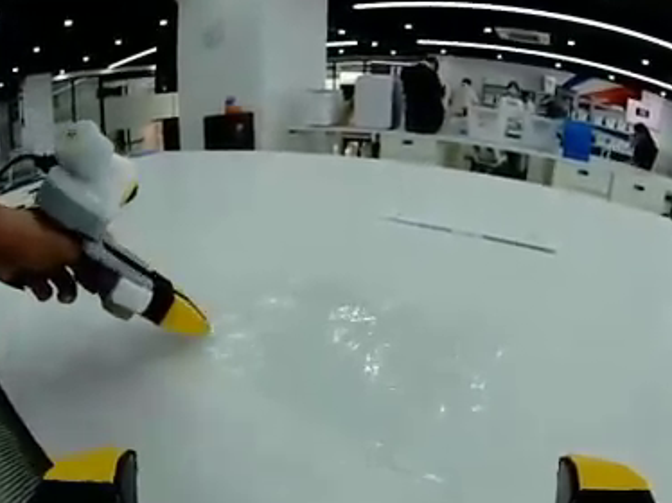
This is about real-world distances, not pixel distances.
- dist the spot at column 234, row 106 to the spot at column 160, row 308: 256.5 centimeters.
- the spot at column 311, row 85 camera range: 285.8 centimeters.
- estimated 3D distance, the spot at column 523, row 33 to the spot at column 356, row 169: 519.6 centimeters.
- the spot at column 160, row 308 camera distance: 28.2 centimeters.
- lens-to-spot at column 44, row 194 distance: 21.7 centimeters.
- Distance (the spot at column 500, row 441, the spot at column 44, row 194): 36.4 centimeters.
- distance camera to the spot at column 500, row 441: 21.3 centimeters.
